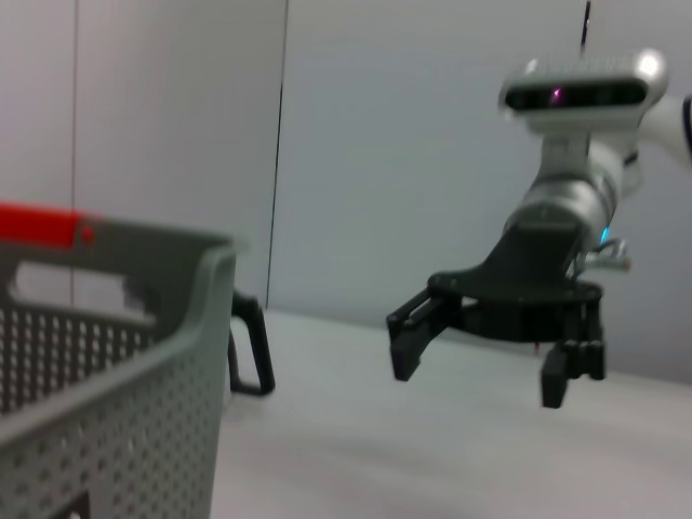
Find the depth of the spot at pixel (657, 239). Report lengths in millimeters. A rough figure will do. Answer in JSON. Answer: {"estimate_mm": 830}
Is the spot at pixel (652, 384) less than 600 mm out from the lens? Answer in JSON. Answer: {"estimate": false}
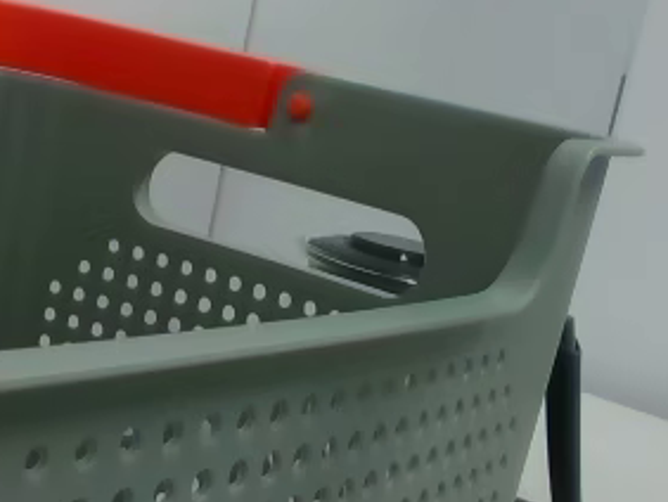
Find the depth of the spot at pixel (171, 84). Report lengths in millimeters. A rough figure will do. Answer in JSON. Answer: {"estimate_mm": 488}
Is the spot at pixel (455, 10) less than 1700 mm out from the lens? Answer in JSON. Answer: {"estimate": true}
